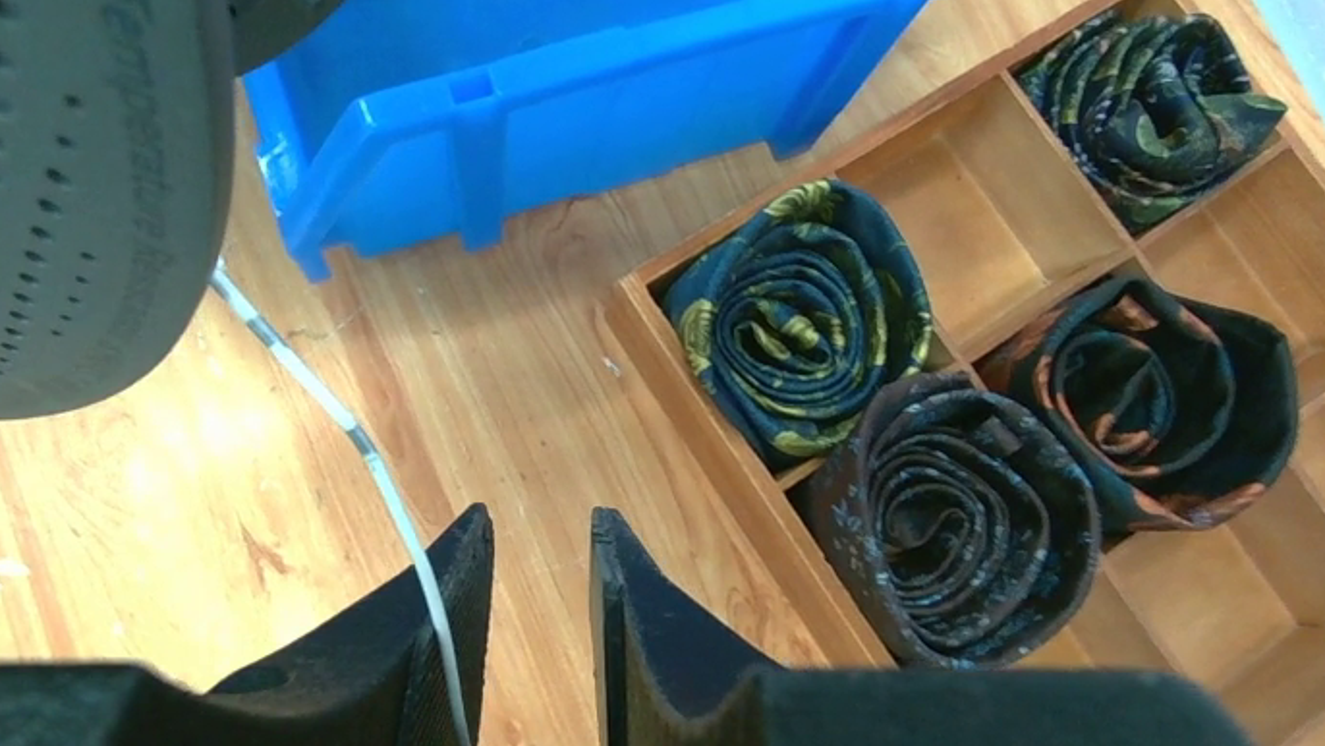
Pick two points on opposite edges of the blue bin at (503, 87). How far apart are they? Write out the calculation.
True size ≈ 21.6 cm
Opposite edges: (262, 138), (919, 8)
Size in pixels = √((919 - 262)² + (138 - 8)²) = 670 px
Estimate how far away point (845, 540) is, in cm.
25.8
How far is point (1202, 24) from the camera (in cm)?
30.6
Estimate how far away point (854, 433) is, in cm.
25.1
